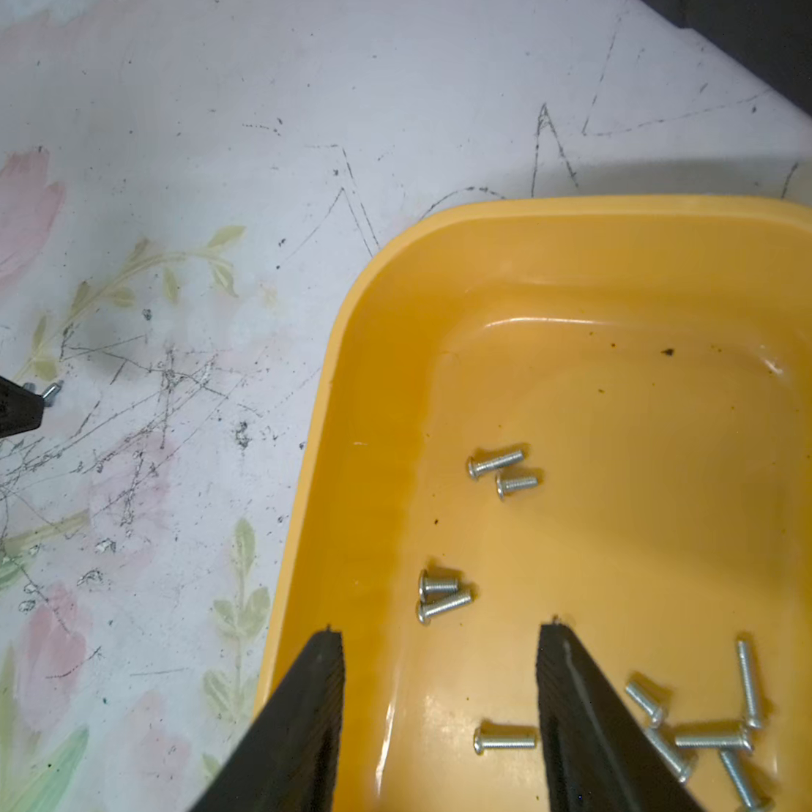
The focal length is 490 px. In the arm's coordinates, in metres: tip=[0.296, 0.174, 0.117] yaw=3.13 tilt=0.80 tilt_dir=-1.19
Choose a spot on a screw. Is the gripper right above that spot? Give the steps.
Screw: pixel (512, 458)
Spot straight below the gripper: (535, 588)
Gap right in the picture ≈ -0.007 m
Gap up in the picture ≈ 0.045 m
Picture right, in the arm's axes = (cos(yaw), sin(yaw)) = (cos(3.13), sin(3.13)) = (-1.000, 0.012)
Picture up, in the arm's axes = (-sin(yaw), cos(yaw)) = (-0.012, -1.000)
Move = gap right × picture right + gap up × picture up = -0.007 × (-1.000, 0.012) + 0.045 × (-0.012, -1.000) = (0.006, -0.045) m
New position = tip + move = (0.296, 0.174) + (0.006, -0.045) = (0.302, 0.129) m
Distance to move = √(0.006² + (-0.045)²) = 0.045 m
Lined up (within 0.02 m)? 0.045 ≥ 0.02, so no
